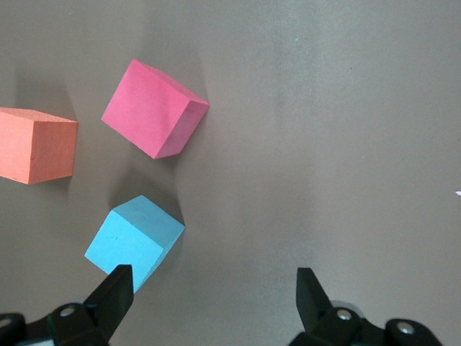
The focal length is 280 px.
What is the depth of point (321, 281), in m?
0.29
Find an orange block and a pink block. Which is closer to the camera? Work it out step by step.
Orange block: pixel (37, 140), depth ≈ 26.2 cm
Pink block: pixel (153, 111), depth ≈ 23.1 cm
Comparison: 23.1 < 26.2
Closer: pink block
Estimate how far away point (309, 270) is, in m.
0.14
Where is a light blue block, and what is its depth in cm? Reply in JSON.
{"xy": [138, 233], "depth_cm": 25.4}
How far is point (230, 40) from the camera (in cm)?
26.9
